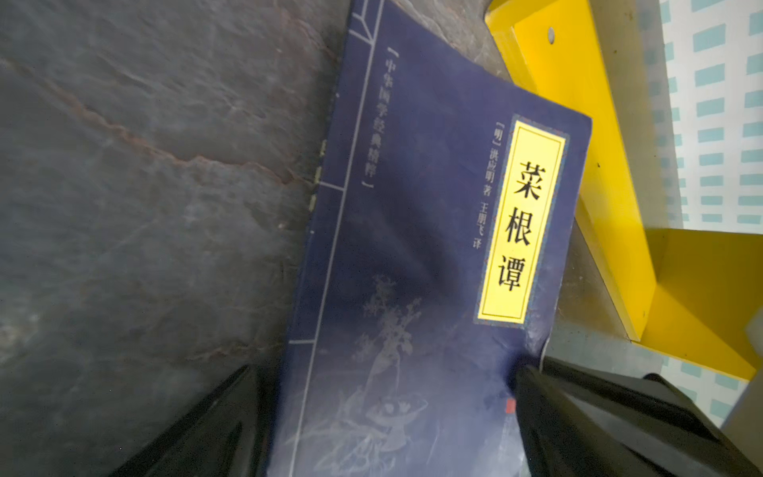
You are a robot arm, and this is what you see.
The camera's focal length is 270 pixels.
how far to the yellow label at <536, 151> from gripper tips in each direction
Use a full sentence. The move that takes the tool tip to the yellow label at <536, 151>, in its own frame, is 0.08 m to the right, 0.06 m up and 0.07 m forward.
What tool-frame translation puts the tip on the navy floor book at <451, 173>? Use a full sentence. For the jaws to reach the navy floor book at <451, 173>, they need to travel 0.03 m to the right, 0.06 m up and 0.05 m forward.
